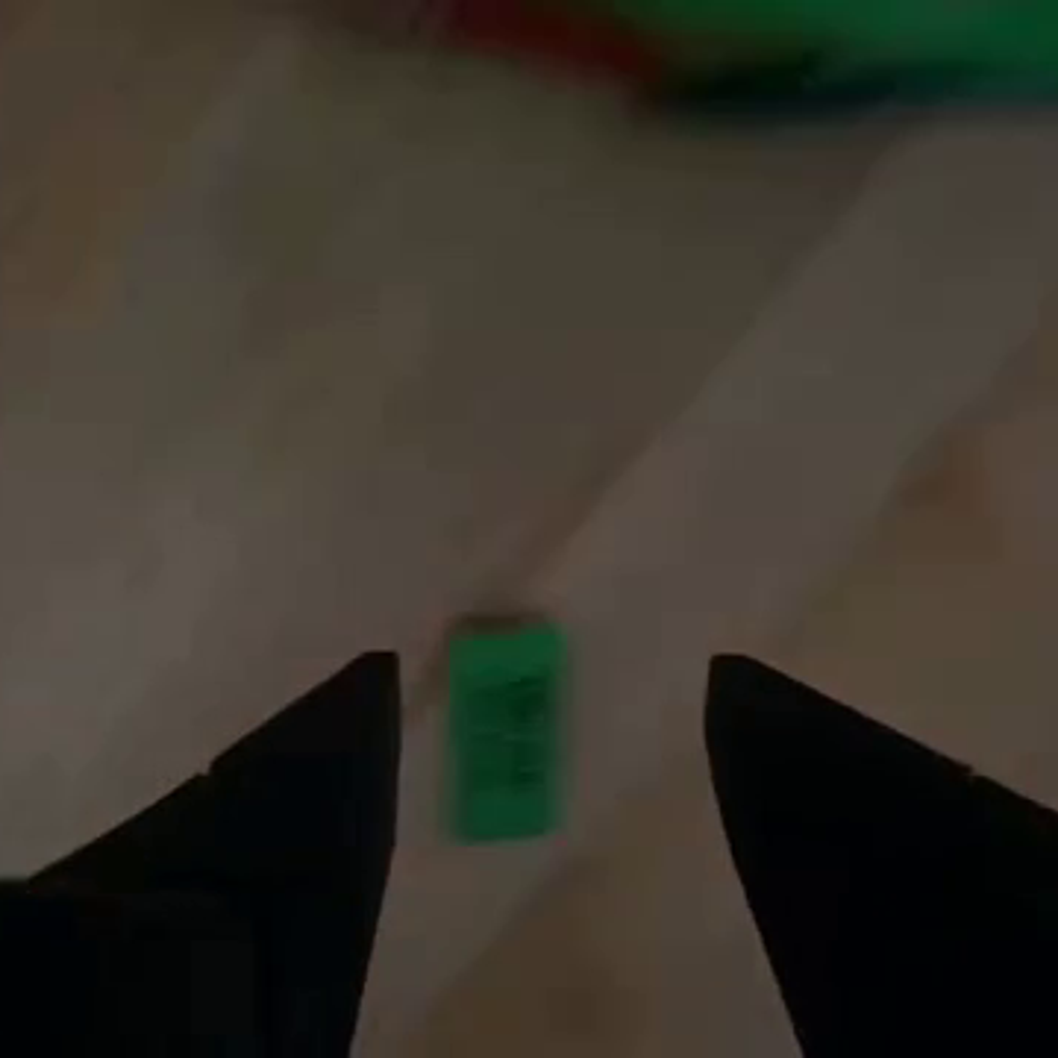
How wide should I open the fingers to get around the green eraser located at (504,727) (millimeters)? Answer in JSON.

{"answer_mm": 24}

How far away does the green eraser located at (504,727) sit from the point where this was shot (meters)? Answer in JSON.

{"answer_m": 0.194}

